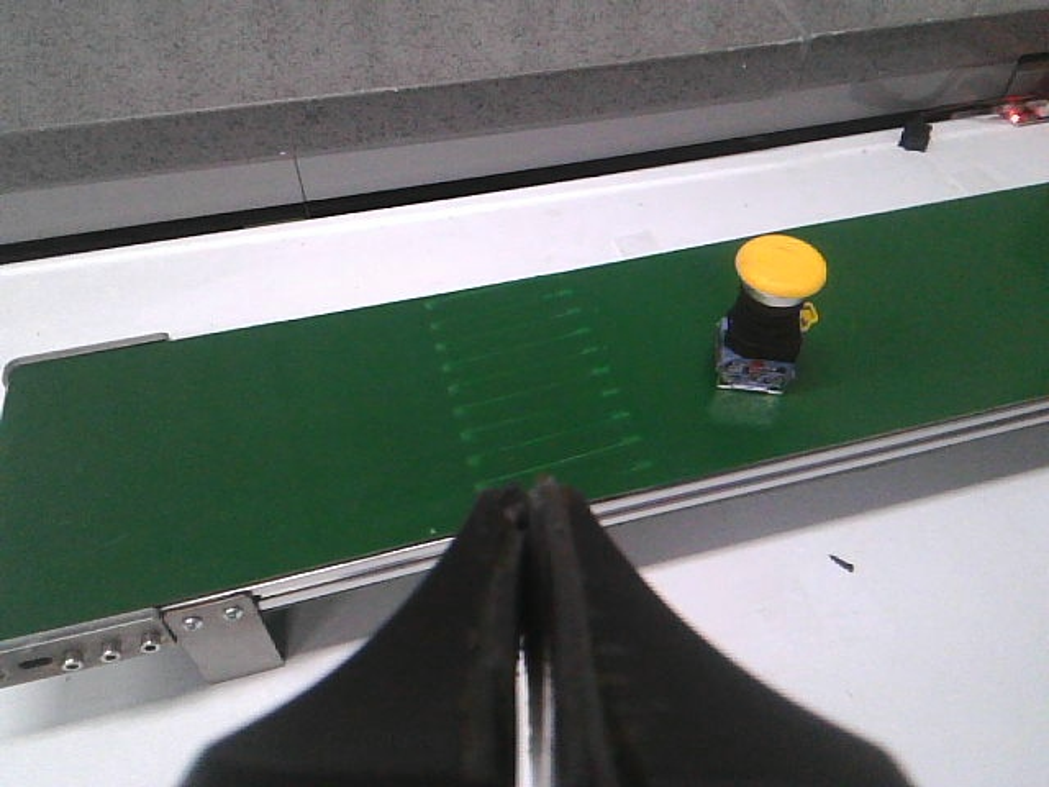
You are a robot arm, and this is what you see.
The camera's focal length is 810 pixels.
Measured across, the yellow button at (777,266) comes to 37 mm.
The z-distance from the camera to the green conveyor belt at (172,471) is 360 mm.
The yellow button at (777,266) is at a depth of 357 mm.
